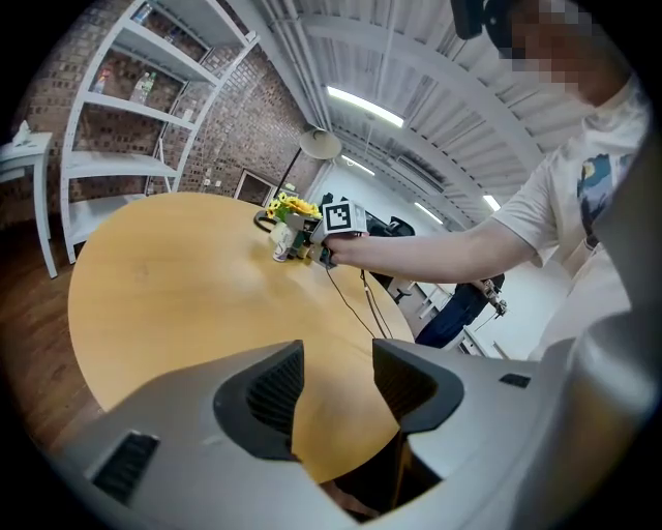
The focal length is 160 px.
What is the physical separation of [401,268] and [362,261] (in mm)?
81

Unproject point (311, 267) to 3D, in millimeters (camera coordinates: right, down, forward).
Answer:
(-80, 27, 530)

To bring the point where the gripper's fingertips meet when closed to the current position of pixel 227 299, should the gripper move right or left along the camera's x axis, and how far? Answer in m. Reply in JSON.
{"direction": "left", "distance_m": 0.195}

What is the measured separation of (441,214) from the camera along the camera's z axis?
4679mm

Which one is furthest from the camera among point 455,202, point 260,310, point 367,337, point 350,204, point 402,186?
point 402,186

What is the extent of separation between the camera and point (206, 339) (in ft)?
0.528

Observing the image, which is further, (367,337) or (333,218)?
(367,337)

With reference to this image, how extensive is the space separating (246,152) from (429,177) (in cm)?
408.5

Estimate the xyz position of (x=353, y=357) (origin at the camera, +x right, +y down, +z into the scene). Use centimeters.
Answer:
(3.6, 19.6, 28.1)

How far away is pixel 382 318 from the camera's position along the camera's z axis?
48.9 cm

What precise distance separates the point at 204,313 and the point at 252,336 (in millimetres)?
83

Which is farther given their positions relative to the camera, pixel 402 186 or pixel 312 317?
pixel 402 186

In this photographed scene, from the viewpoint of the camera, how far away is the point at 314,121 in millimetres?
3181

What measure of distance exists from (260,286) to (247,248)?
0.485 ft

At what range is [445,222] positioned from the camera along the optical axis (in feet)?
15.444

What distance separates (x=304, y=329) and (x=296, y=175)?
16.818 feet

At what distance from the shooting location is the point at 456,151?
2091mm

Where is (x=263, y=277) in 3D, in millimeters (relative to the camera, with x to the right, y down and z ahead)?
(-166, 42, 341)

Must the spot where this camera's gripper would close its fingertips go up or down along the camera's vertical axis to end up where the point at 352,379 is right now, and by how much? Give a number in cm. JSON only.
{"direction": "down", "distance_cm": 15.6}

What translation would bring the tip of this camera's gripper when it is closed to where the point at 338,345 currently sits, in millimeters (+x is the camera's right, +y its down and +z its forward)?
(-1, 119, 181)

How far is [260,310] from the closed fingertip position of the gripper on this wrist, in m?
0.213

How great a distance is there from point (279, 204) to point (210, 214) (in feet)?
0.799

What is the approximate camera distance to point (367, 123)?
2.924m

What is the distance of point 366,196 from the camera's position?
5.087 m

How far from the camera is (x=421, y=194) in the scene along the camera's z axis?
449.9 centimetres

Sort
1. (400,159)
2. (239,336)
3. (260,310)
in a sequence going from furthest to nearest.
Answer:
(400,159), (260,310), (239,336)

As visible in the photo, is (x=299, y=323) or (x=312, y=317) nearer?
(x=299, y=323)
